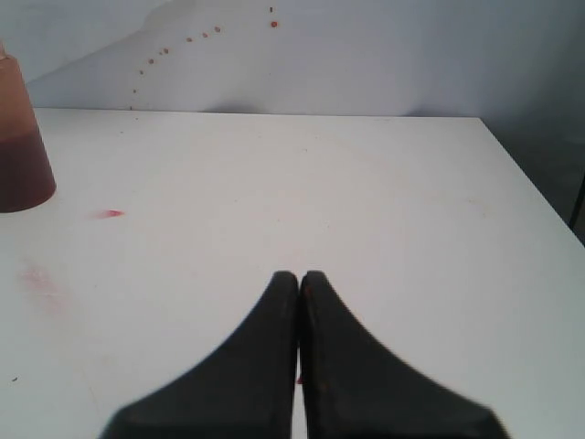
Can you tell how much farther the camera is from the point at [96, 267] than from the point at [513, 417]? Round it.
12 cm
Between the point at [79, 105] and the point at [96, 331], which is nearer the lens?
the point at [96, 331]
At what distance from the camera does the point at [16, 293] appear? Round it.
38 cm
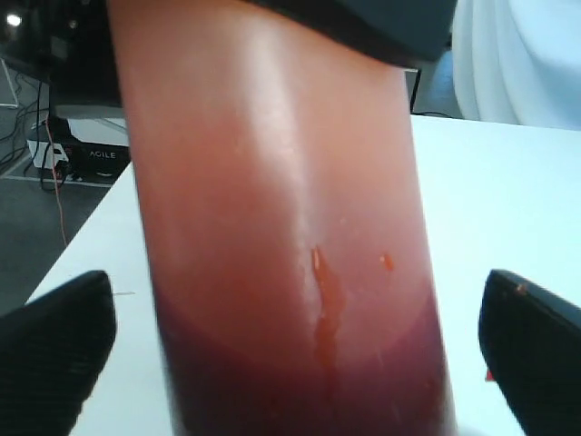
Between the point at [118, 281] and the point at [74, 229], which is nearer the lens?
the point at [118, 281]
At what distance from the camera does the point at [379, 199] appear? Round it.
9 cm
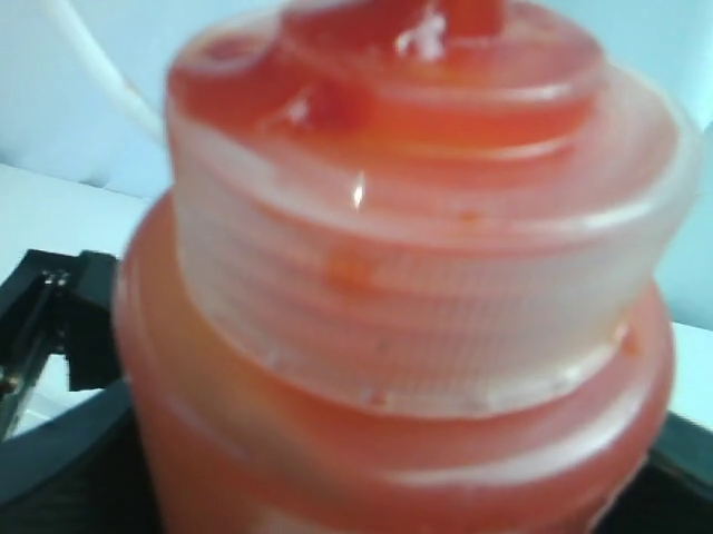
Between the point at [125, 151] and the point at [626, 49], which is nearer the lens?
the point at [626, 49]
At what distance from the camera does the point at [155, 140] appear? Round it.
72 cm
